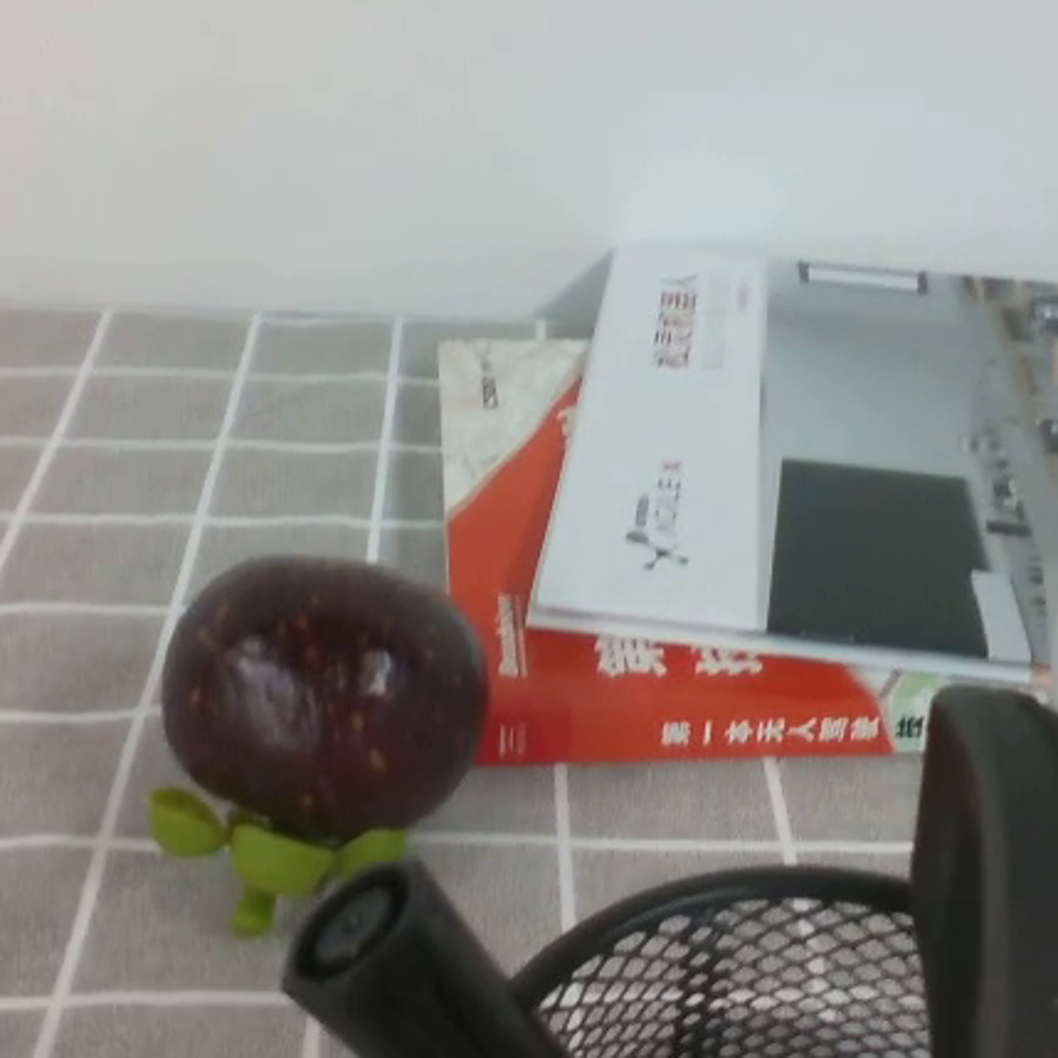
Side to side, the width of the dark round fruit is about 6.2 centimeters.
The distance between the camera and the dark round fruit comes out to 29.4 centimeters.
